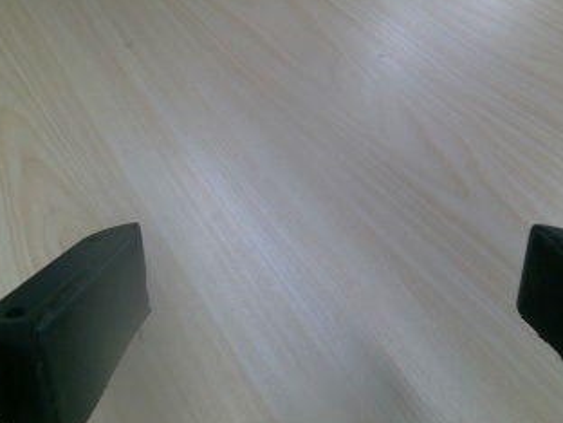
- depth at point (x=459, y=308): 16.0 centimeters.
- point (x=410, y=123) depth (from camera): 21.6 centimeters.
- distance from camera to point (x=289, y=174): 19.7 centimeters.
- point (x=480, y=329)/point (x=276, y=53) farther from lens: Point (x=276, y=53).
